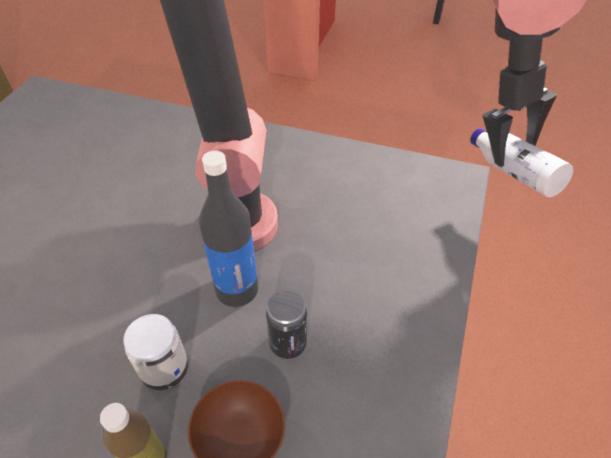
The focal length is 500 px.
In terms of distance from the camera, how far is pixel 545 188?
30.27 inches

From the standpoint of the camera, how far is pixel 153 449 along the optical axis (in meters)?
0.633

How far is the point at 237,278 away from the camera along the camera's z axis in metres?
0.797

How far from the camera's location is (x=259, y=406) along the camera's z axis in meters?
0.726

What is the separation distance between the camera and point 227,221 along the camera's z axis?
0.710 metres

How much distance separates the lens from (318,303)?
0.864 metres

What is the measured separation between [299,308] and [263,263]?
21.5 cm

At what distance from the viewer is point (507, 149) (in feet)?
2.681

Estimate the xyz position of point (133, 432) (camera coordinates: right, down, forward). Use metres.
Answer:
(-0.205, 0.242, 0.583)

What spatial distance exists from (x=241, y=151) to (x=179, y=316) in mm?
302

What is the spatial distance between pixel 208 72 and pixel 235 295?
357 mm

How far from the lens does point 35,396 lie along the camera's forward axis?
0.748m

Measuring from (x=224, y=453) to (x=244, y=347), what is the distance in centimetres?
17.0

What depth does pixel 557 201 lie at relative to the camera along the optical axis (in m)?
1.881

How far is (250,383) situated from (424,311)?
32.3cm

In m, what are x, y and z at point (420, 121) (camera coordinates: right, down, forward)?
(0.492, -0.459, 2.196)

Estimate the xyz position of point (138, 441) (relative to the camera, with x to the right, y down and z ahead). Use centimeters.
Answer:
(-20.2, 25.6, 59.0)
